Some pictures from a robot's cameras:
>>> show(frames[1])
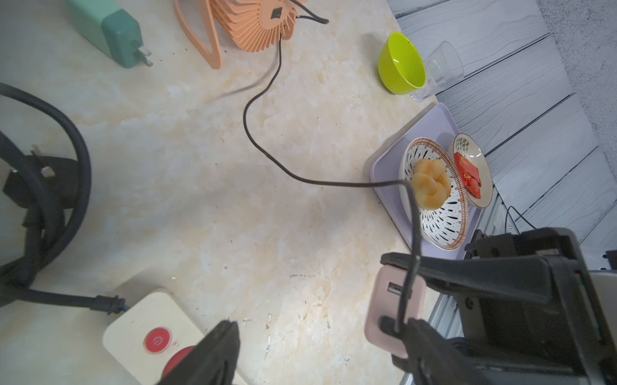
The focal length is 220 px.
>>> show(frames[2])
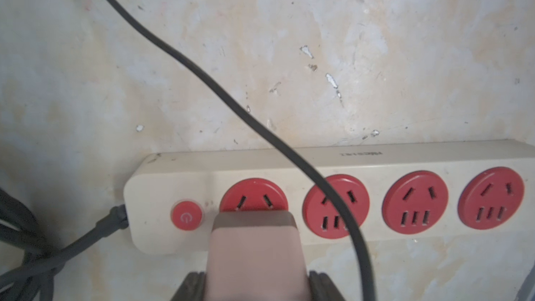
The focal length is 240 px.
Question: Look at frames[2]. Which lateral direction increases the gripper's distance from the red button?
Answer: right

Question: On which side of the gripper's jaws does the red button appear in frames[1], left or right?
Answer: left

